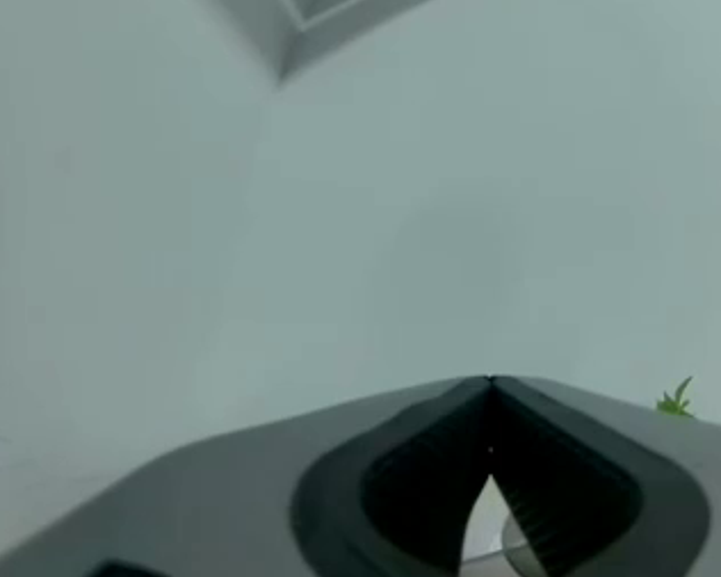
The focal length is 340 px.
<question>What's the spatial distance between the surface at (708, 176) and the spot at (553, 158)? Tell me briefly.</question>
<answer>0.294 m</answer>
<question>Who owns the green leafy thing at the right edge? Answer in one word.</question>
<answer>Unknown</answer>
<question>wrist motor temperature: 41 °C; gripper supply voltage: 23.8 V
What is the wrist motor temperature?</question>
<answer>The wrist motor temperature is 41 °C.</answer>
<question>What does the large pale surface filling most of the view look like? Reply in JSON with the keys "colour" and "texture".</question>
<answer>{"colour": "pale grey-green", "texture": "smooth and plain"}</answer>
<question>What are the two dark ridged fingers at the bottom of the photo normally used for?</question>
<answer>Gripping and holding objects</answer>
